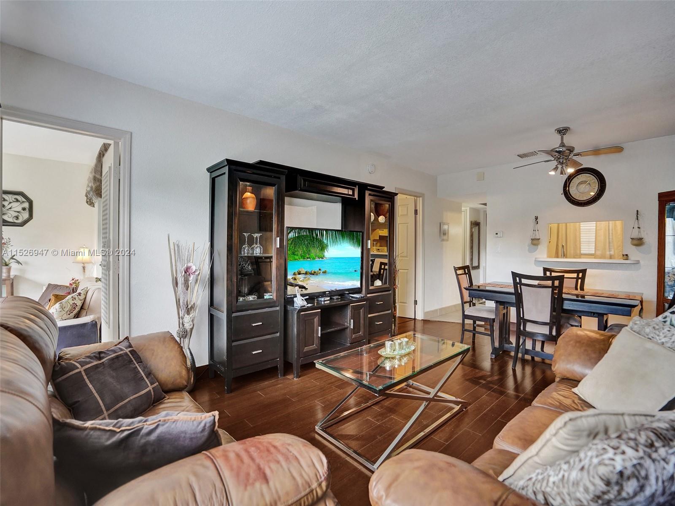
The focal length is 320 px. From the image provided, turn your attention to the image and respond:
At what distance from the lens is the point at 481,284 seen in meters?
4.45

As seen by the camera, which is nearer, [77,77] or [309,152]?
[77,77]

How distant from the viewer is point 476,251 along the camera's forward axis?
26.9 feet

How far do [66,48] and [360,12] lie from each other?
6.94 feet

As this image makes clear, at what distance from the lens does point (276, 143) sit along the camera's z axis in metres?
3.79

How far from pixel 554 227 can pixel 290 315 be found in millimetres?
4340

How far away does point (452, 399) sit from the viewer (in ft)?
7.75

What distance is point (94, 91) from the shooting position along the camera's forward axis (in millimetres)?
2611

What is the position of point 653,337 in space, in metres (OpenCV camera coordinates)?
(1.57, 0.42, 1.60)

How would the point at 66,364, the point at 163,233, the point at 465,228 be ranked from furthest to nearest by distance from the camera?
1. the point at 465,228
2. the point at 163,233
3. the point at 66,364

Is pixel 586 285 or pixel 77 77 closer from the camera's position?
pixel 77 77

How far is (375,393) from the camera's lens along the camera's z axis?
181cm

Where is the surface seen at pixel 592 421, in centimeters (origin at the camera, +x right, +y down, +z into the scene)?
(59, 39, 75)

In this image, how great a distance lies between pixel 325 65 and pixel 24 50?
2.18 metres

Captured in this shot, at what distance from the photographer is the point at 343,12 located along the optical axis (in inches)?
77.4

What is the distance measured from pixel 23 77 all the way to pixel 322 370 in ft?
11.4

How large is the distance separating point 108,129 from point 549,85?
3.77m

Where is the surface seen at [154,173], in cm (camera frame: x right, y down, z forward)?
(-166, -72, 292)

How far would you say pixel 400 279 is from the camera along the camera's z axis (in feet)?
19.9

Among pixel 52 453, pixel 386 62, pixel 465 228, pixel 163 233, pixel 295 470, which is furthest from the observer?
pixel 465 228

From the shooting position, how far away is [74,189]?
5.04m

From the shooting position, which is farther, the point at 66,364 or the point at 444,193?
the point at 444,193

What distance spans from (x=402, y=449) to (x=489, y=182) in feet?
16.4
